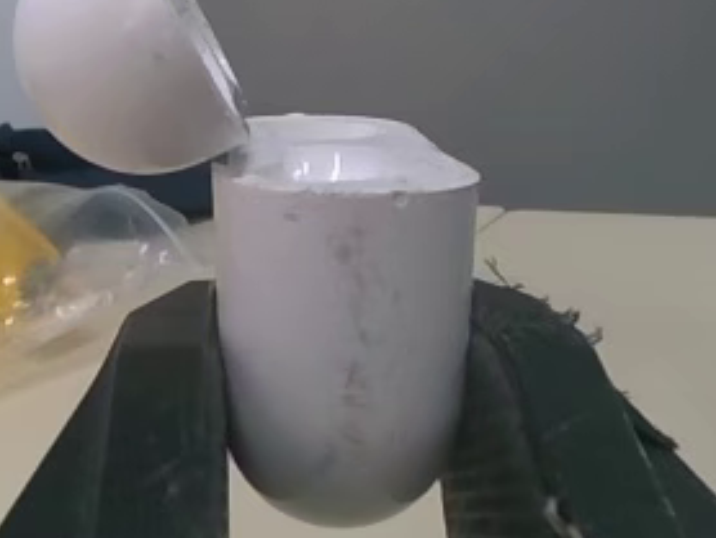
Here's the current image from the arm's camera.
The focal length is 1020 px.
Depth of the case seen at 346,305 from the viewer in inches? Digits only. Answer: 3.0
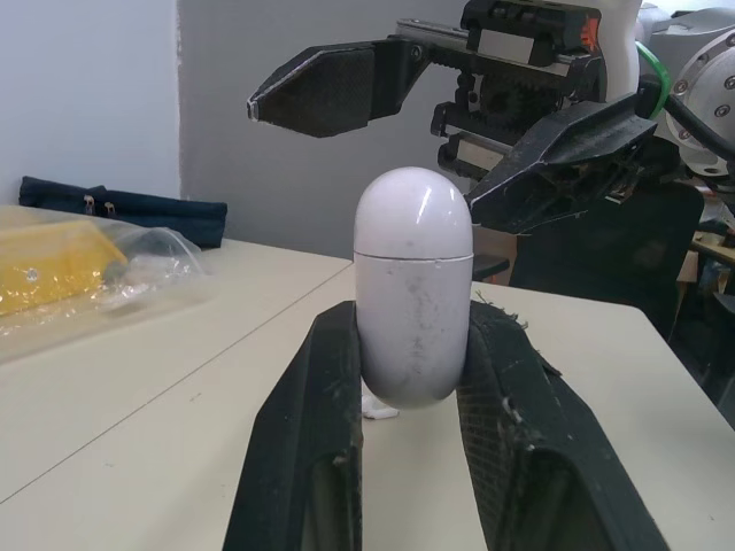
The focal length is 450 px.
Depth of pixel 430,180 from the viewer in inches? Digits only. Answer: 3.1
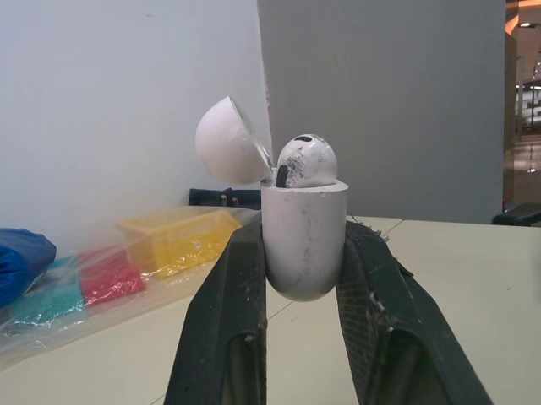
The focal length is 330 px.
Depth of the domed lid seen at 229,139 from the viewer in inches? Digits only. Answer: 2.9
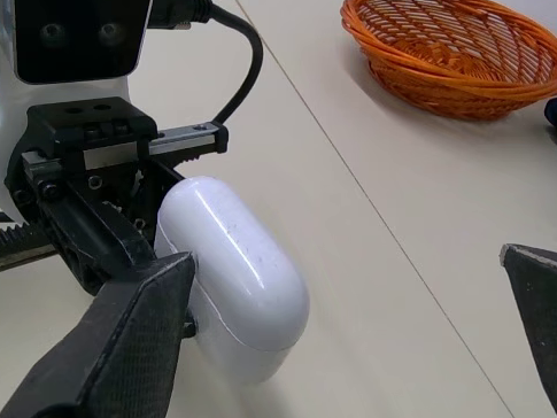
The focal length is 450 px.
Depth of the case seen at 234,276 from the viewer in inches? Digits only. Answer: 4.0
